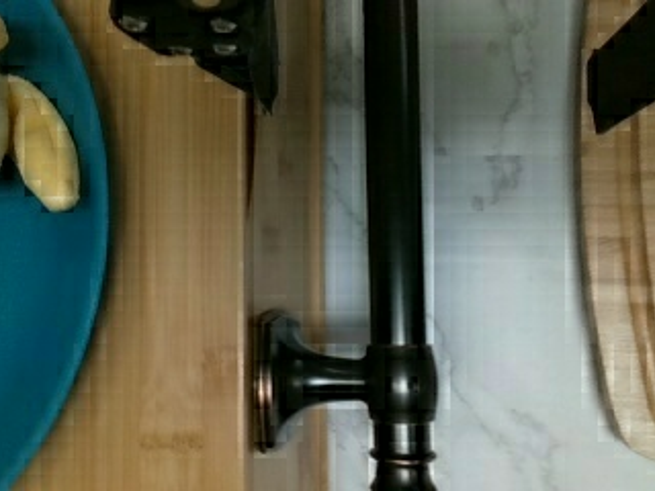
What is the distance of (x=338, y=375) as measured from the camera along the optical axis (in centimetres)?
23.9

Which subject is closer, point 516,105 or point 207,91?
point 207,91

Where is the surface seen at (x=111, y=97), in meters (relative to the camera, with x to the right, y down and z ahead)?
(-0.077, -0.053, 0.223)

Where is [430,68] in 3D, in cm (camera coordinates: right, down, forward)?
(5.4, -9.2, 33.1)

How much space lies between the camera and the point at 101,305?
0.218 m

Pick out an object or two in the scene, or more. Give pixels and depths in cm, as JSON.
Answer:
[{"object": "handle", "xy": [394, 205], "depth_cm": 24.2}]

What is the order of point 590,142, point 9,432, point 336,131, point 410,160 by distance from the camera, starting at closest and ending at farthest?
point 9,432 < point 410,160 < point 590,142 < point 336,131

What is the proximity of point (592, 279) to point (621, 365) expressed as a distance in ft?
0.130

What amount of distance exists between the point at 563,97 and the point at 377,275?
148 mm

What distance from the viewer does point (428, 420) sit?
0.771 feet

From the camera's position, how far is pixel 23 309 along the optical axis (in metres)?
0.218

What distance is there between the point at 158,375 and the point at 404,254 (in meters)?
0.099

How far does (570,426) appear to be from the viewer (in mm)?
305

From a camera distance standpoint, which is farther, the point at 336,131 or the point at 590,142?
the point at 336,131

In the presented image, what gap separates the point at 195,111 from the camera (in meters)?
0.215

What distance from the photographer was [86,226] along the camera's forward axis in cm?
20.2

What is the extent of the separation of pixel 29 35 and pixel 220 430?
5.84 inches

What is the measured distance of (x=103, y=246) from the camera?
0.197 m
